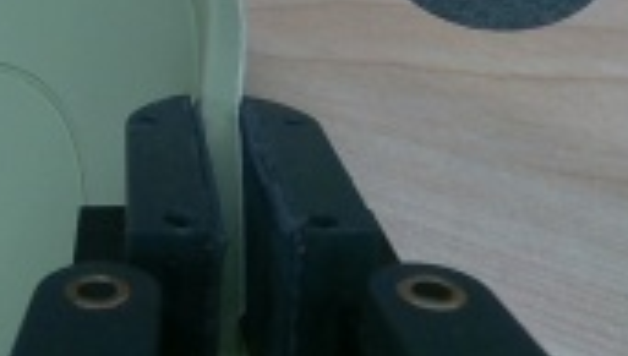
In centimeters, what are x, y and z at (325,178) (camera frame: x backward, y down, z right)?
(-8.8, 0.0, 0.1)

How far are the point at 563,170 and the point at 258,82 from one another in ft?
0.195

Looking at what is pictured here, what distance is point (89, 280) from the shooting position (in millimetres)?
72

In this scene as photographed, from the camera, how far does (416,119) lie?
163 mm

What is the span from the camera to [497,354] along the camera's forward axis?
0.068m

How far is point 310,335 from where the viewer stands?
0.262 ft

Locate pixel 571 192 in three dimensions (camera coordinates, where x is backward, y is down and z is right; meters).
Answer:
(-0.159, 0.002, 0.046)

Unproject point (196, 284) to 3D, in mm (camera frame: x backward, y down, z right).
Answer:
(-78, 10, -11)

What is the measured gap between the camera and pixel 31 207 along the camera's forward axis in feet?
0.447

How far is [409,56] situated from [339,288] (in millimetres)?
97

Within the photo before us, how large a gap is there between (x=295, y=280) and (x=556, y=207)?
0.091 meters

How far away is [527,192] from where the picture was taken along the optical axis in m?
0.159

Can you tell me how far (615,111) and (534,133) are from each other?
0.016 metres

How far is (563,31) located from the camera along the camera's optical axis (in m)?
0.171

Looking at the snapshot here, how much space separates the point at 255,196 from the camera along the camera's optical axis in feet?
0.296

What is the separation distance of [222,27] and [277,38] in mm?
45

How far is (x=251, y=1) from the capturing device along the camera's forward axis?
0.172 metres
